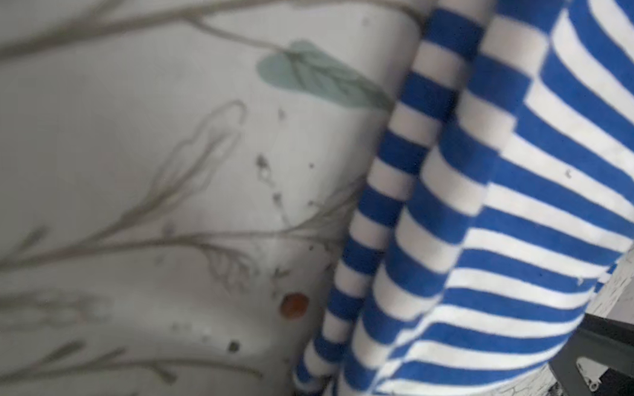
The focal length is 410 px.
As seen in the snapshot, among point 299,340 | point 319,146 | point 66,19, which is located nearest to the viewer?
point 66,19

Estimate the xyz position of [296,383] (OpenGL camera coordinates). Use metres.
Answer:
(-0.004, -0.035, -0.083)

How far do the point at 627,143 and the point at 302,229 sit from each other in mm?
73

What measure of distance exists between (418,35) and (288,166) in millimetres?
27

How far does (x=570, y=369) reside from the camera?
0.19 m

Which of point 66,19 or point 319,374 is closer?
point 66,19

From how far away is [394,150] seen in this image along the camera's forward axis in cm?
6.3

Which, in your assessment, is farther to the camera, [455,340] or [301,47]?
[455,340]

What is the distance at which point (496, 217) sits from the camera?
0.08 m

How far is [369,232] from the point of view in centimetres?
6.7

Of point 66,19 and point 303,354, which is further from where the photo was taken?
point 303,354

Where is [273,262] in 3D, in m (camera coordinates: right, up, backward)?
(-0.007, -0.010, -0.067)

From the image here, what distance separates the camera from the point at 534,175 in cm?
7.4

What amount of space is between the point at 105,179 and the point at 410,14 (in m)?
0.04

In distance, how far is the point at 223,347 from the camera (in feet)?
0.23

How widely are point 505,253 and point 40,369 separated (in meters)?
0.08

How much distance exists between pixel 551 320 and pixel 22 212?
115 mm

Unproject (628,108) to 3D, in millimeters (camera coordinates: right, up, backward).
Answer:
(62, 17, -78)

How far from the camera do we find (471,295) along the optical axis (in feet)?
0.28

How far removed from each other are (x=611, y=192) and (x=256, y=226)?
8.2 cm

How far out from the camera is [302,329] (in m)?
0.08

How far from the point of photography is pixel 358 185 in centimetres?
7.0

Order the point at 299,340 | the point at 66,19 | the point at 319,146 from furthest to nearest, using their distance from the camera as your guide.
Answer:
the point at 299,340
the point at 319,146
the point at 66,19
